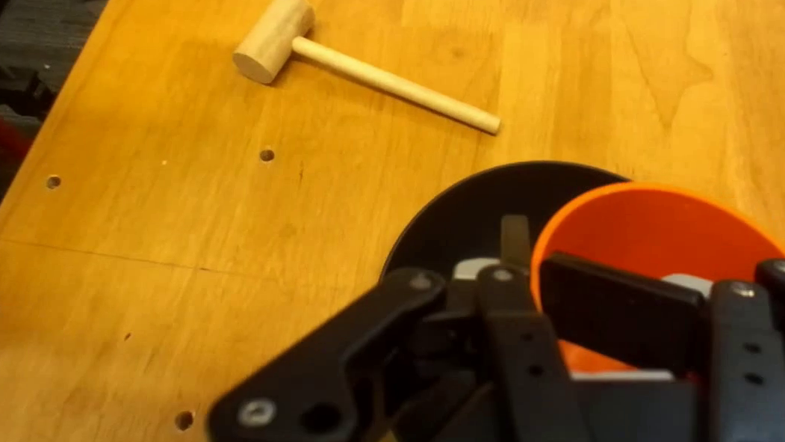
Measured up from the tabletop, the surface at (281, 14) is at 0.028 m.
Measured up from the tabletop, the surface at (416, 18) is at 0.000 m.
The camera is 0.305 m above the tabletop.
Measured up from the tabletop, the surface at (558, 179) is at 0.069 m.
